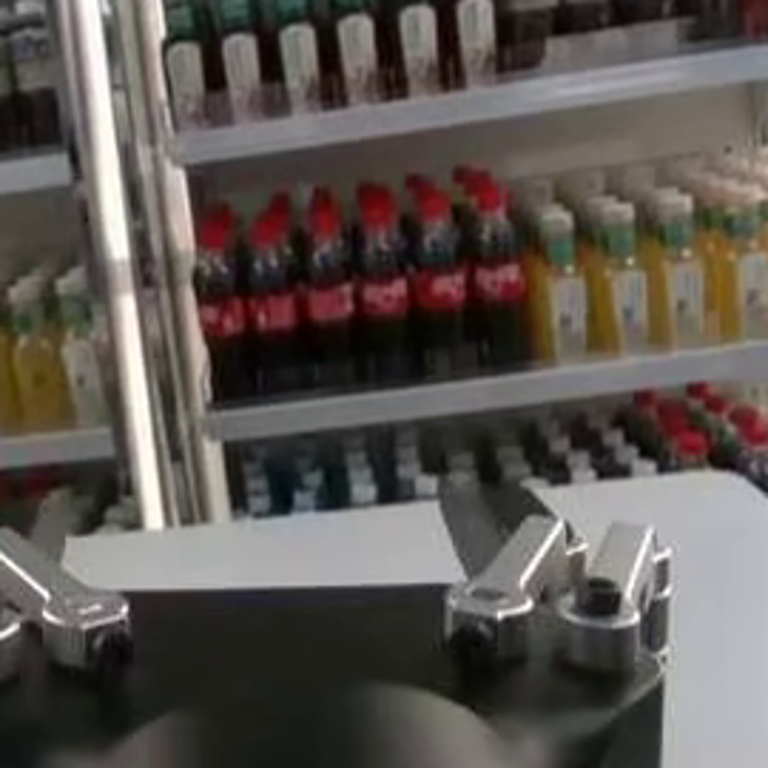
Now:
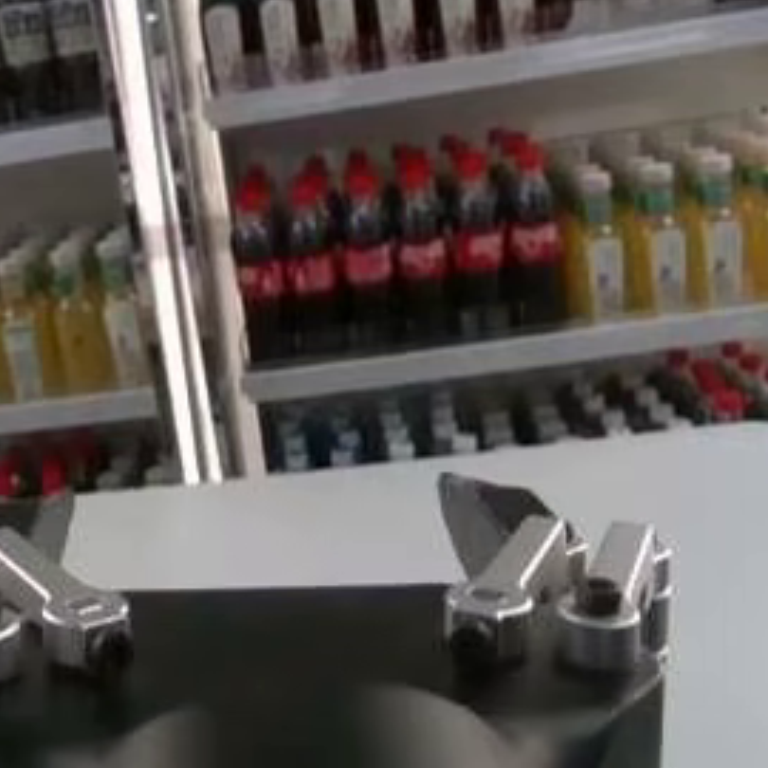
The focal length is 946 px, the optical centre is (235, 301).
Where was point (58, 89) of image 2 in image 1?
[20, 124]
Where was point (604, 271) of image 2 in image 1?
[567, 312]
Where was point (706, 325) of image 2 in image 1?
[670, 366]
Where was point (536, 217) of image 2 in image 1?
[498, 257]
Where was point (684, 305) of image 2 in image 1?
[647, 346]
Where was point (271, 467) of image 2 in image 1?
[235, 507]
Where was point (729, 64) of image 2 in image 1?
[692, 105]
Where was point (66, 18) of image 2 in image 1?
[27, 53]
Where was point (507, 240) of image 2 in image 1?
[470, 279]
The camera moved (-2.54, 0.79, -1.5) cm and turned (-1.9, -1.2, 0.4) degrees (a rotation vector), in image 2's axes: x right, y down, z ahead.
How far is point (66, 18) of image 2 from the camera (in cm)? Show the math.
In image 1: (27, 53)
Lens distortion: small
Corrected for the turn = (27, 53) rotated by (1.9, 1.2, -0.4) degrees = (44, 22)
Parallax in x = 44 - 66 = -22 px
Pixels from centre = 44 - 235 = -191 px
Depth = (focal length * move right - pixels from centre * move ahead) / parallax = (946 * (-2.54) - (-191) * (-1.5)) / (-22) = (-2402.84 - 286.5) / (-22) = -2689.34 / (-22) = 122.2 cm
